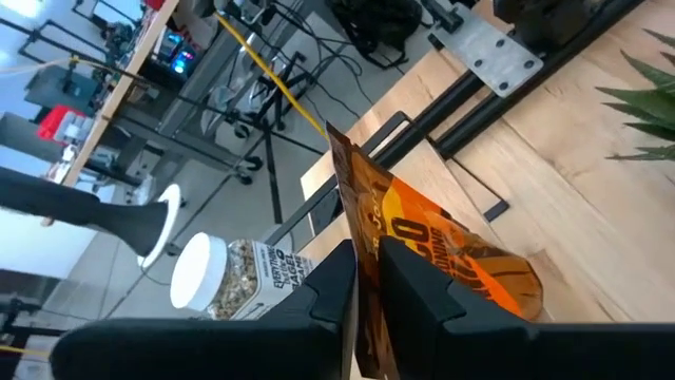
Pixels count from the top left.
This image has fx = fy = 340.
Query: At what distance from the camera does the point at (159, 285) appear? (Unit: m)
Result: approximately 2.922m
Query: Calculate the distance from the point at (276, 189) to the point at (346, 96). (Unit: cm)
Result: approximately 74.0cm
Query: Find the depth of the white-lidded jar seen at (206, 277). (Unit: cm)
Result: approximately 18.5cm
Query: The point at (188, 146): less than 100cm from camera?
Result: no
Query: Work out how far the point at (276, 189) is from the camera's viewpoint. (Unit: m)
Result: approximately 2.236m
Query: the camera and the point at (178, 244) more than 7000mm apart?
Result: no
